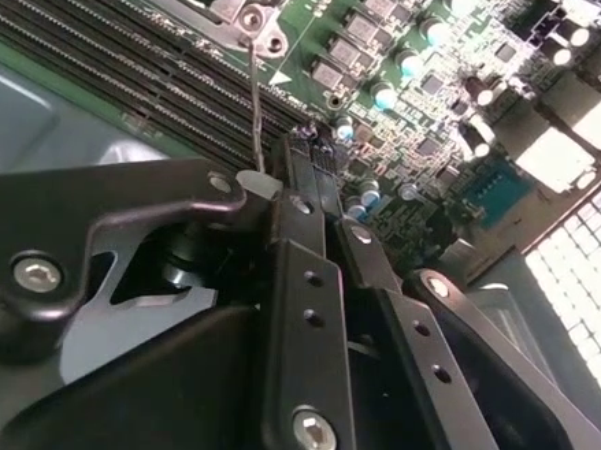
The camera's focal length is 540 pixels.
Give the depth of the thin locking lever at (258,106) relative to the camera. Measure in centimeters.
20.5 cm
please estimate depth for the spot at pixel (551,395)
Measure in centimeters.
9.8 cm
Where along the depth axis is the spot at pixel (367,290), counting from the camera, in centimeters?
10.4 cm
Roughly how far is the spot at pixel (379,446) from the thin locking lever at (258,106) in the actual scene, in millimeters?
152 mm
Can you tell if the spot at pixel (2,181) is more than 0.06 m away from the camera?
yes
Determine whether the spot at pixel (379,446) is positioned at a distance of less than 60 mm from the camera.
no
